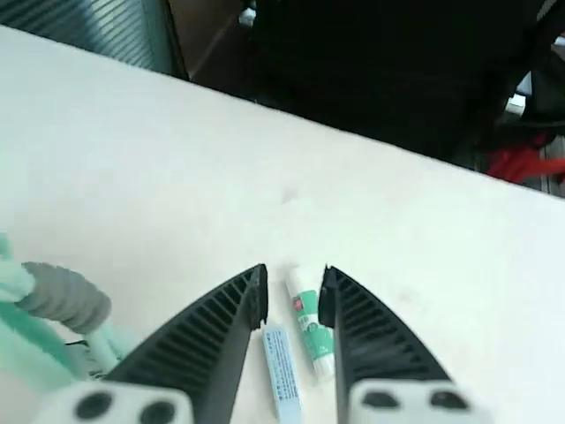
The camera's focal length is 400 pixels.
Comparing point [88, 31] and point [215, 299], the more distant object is point [88, 31].
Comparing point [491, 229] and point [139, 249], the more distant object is point [491, 229].
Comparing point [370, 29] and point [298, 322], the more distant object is point [370, 29].
